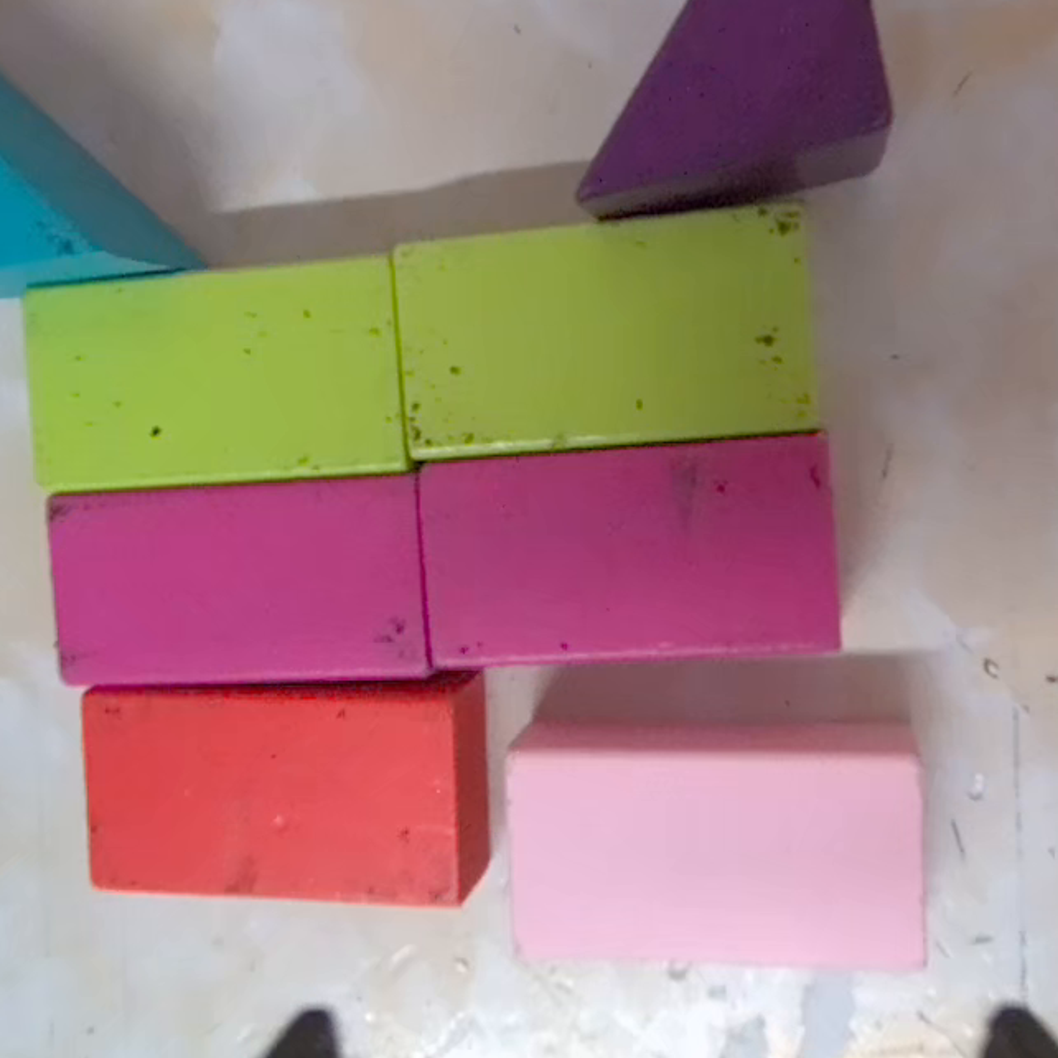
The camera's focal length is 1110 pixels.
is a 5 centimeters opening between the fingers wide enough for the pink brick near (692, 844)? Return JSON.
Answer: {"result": true}
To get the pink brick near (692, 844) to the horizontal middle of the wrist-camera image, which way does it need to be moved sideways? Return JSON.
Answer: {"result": "left"}
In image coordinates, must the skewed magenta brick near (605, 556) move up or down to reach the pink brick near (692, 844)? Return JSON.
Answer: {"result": "down"}
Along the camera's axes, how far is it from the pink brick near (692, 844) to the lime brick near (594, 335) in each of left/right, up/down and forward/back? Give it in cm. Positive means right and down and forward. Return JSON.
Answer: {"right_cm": -1, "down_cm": -7, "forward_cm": 0}
